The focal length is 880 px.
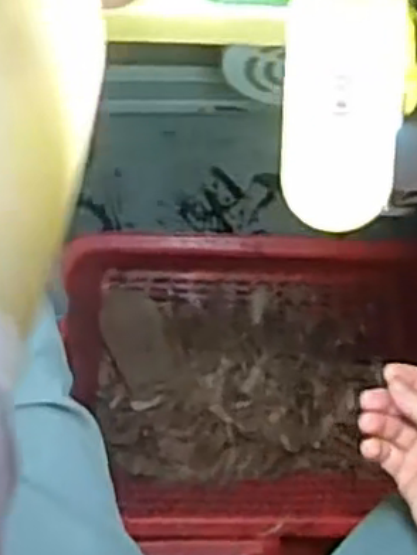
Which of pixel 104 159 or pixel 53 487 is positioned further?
pixel 104 159

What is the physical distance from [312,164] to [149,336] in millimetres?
875

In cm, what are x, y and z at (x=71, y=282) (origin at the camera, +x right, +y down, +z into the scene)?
(-15.6, 0.6, 101.9)

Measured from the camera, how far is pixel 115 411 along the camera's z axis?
113.9cm

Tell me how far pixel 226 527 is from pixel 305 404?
0.208m

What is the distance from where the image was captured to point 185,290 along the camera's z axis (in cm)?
117.1

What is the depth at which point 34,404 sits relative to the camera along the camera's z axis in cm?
62.1

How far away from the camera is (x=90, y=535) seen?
614 millimetres

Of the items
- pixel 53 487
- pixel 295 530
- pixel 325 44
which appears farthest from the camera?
pixel 295 530

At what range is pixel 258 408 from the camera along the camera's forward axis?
3.681 ft

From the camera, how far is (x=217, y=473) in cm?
114.6

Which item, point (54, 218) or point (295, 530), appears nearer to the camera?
point (54, 218)

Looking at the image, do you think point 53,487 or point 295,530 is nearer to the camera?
point 53,487

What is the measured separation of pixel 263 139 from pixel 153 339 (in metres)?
0.323

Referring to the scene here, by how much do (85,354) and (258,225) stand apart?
1.123 ft

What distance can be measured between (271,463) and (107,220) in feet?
1.335

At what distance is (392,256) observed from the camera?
45.17 inches

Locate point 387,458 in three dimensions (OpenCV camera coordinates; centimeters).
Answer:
(12.4, 12.5, 60.1)

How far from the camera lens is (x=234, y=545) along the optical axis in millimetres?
1014

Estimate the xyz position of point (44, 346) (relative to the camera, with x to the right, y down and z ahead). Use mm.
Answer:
(-118, 50, 643)

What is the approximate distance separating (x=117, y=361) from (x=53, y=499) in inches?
21.22

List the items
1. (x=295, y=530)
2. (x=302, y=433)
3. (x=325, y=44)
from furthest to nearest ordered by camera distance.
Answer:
(x=302, y=433) → (x=295, y=530) → (x=325, y=44)

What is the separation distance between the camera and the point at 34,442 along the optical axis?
1.999 ft
